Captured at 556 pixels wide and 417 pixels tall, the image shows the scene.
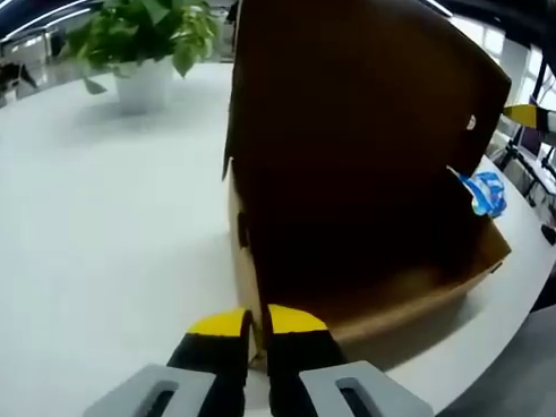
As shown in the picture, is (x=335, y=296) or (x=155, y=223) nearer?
(x=335, y=296)

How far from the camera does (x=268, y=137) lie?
18.6cm

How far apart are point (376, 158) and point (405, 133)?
4.5 centimetres

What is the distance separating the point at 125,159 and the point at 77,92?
657 millimetres

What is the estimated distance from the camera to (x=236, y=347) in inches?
3.02

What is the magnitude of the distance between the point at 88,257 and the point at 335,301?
0.839ft

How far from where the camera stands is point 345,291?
20.9cm

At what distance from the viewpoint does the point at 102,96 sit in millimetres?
524

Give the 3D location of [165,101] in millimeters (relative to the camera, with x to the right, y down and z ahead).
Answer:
(-255, -248, 470)

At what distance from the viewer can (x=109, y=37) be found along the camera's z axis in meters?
0.259

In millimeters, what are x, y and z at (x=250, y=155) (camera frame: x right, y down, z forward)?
(-22, -43, 193)

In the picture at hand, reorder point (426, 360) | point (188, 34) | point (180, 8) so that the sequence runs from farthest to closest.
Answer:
point (188, 34)
point (180, 8)
point (426, 360)

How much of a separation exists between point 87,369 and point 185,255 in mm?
155

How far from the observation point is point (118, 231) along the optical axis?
226 mm

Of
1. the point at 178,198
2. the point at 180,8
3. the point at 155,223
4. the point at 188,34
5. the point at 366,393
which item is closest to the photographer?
the point at 366,393

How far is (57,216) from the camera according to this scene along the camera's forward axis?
21.6 centimetres

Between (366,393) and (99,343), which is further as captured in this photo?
(99,343)

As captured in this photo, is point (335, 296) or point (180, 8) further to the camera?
point (180, 8)

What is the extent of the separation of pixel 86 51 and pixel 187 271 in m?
0.429

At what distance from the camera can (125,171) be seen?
30.0cm

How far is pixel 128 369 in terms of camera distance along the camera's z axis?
13.2cm

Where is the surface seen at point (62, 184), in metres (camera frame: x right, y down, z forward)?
(-0.331, -0.036, 0.257)

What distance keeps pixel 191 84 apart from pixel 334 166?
0.609m
